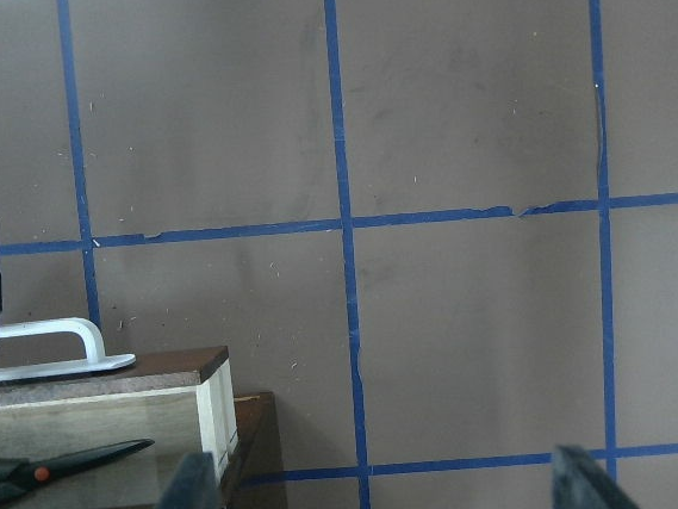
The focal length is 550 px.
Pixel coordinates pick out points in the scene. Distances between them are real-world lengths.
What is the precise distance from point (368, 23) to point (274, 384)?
1.130 ft

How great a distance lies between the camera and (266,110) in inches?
20.00

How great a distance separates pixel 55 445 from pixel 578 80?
52.8 centimetres

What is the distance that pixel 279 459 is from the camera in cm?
52.9

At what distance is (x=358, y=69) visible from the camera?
505mm

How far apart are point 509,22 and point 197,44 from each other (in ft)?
0.927

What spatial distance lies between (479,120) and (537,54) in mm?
79

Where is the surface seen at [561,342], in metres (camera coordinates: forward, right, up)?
(0.520, 0.210, -0.083)

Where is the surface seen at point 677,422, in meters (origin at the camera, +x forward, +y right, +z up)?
(0.524, 0.323, -0.160)

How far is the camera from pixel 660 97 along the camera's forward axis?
19.84 inches

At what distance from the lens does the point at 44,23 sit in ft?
1.655

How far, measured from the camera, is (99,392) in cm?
39.4

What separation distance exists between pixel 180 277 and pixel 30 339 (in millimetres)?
157

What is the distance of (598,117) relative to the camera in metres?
0.506

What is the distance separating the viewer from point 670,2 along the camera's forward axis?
498mm

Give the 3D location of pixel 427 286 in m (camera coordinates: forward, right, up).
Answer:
(0.518, 0.082, -0.030)

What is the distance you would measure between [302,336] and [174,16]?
315 mm

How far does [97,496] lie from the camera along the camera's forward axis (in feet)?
1.217
